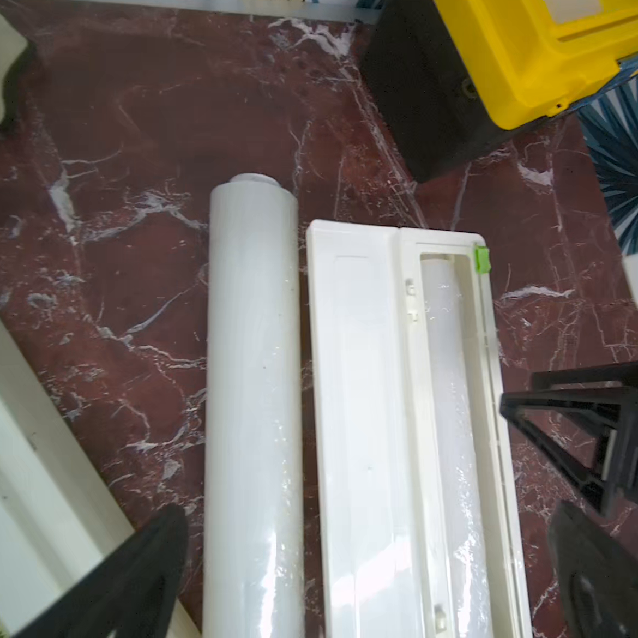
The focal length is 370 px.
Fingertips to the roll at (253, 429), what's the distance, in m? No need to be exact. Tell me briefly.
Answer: I estimate 0.17 meters.
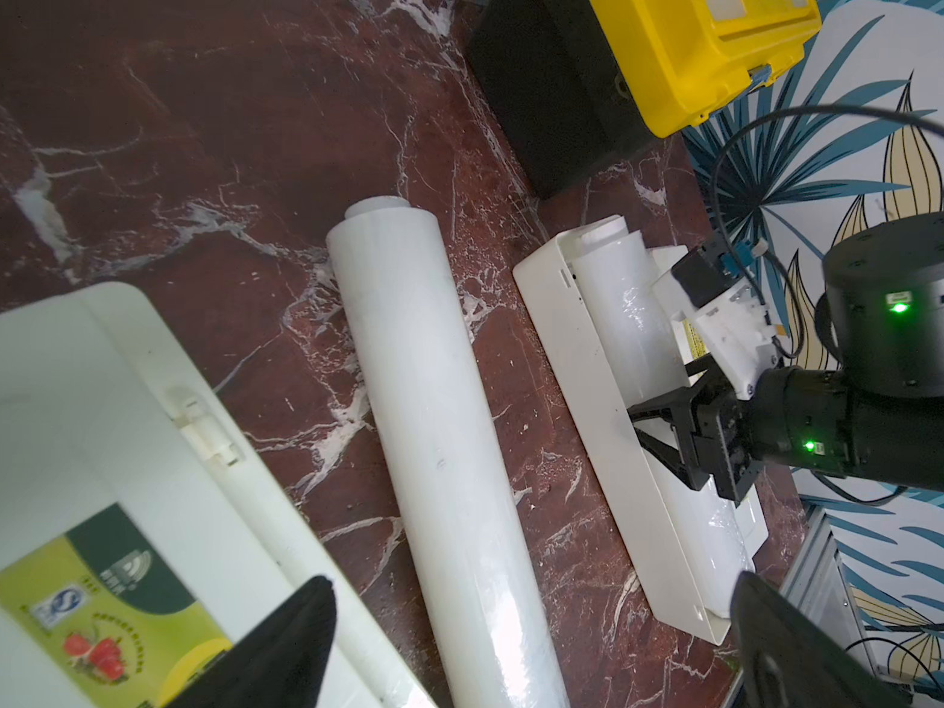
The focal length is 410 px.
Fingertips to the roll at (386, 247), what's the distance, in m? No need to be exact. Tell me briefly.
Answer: I estimate 0.19 meters.
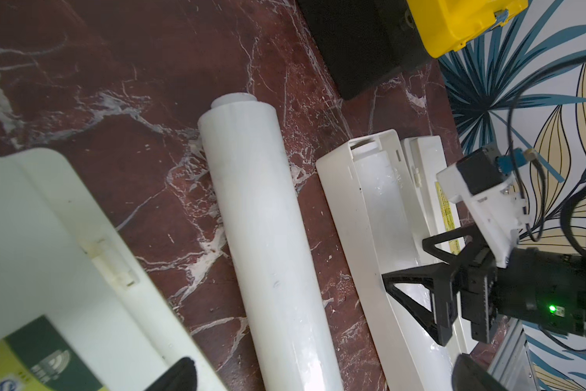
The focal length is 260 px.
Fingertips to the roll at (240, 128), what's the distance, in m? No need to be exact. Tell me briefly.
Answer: I estimate 0.17 meters.
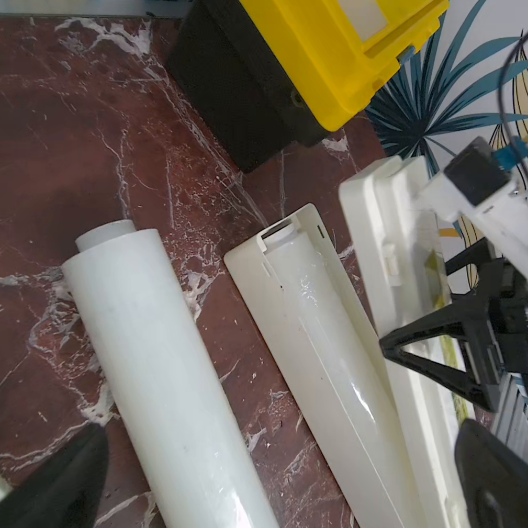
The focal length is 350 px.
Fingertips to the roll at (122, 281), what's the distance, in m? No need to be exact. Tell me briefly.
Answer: I estimate 0.17 meters.
